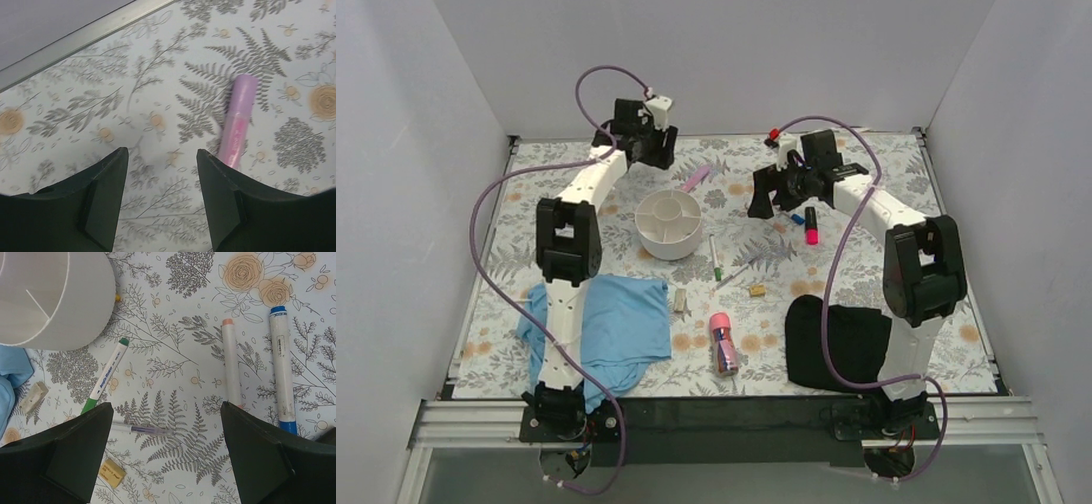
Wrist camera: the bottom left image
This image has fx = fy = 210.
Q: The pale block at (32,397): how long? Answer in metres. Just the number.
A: 0.056
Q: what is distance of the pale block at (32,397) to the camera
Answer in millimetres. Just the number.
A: 312
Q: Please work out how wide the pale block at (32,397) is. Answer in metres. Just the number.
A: 0.022
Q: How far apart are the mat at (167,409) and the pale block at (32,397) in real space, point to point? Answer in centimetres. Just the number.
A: 21.4
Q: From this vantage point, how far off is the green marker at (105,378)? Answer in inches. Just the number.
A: 10.6
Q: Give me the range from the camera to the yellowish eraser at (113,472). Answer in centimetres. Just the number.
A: 26.8
